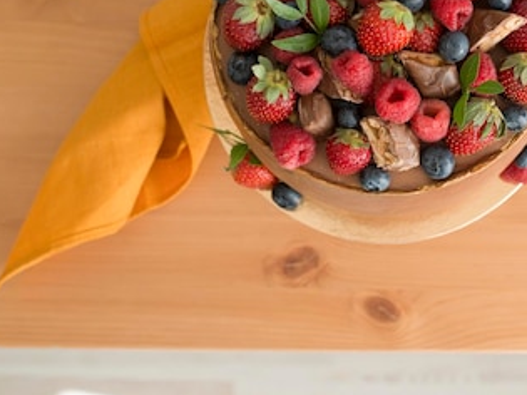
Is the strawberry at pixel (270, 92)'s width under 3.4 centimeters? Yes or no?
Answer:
Yes.
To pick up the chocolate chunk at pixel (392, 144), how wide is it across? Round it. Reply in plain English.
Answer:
To fit around the chocolate chunk at pixel (392, 144), the fingers should spread 2 centimeters.
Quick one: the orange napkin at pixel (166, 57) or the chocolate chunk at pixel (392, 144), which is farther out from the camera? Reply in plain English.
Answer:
In terms of distance to the camera, between the chocolate chunk at pixel (392, 144) and the orange napkin at pixel (166, 57) the larger belongs to the orange napkin.
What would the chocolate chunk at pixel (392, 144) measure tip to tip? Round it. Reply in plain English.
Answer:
The span of the chocolate chunk at pixel (392, 144) along its longest direction is 3 centimeters.
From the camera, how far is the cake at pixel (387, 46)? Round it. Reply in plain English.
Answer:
The depth of the cake at pixel (387, 46) is 64 centimeters.
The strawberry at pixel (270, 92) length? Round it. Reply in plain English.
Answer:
The length of the strawberry at pixel (270, 92) is about 3 centimeters.
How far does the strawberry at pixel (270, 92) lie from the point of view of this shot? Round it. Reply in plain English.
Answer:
In camera coordinates, the strawberry at pixel (270, 92) has a depth of 64 centimeters.
